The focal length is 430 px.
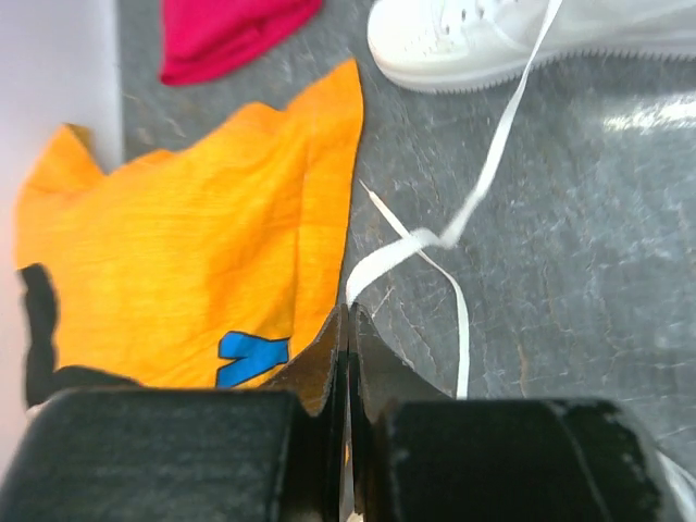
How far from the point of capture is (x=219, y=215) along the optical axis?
0.37 m

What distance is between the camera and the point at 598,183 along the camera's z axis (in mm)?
308

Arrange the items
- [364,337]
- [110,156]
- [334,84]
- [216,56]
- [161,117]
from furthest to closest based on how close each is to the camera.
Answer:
[110,156]
[161,117]
[216,56]
[334,84]
[364,337]

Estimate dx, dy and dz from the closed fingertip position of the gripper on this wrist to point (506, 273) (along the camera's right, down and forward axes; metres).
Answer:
(0.124, -0.010, 0.194)

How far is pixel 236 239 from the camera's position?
362 millimetres

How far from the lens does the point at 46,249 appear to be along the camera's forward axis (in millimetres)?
417

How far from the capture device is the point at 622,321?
0.30m

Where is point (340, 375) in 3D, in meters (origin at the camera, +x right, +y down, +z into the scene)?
(-0.003, 0.025, 0.092)

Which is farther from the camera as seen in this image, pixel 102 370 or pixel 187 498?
pixel 102 370

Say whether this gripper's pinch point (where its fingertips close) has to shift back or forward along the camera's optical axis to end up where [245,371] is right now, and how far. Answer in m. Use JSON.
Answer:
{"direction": "forward", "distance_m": 0.210}

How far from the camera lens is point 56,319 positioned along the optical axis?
0.39 meters

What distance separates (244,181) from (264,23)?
19.3cm

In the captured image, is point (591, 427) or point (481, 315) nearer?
point (591, 427)

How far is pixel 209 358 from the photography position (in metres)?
0.35

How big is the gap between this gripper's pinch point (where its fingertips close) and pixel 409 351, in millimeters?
252

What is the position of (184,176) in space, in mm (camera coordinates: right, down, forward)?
(-148, -75, 369)

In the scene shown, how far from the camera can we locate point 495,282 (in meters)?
0.35

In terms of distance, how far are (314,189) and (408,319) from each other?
0.15m

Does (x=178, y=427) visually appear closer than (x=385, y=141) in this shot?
Yes

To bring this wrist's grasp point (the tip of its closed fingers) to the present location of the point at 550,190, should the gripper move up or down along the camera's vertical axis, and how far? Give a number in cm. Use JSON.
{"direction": "up", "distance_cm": 7.3}

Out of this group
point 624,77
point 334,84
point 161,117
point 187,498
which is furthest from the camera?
point 161,117

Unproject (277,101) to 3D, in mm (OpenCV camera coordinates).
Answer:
(-82, -172, 456)

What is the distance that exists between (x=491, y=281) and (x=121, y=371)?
1.028 ft

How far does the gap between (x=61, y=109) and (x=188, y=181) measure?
0.34 meters

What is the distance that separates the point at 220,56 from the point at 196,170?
190 millimetres

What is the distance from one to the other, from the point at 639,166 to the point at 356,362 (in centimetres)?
29.5

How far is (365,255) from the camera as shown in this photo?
0.41m
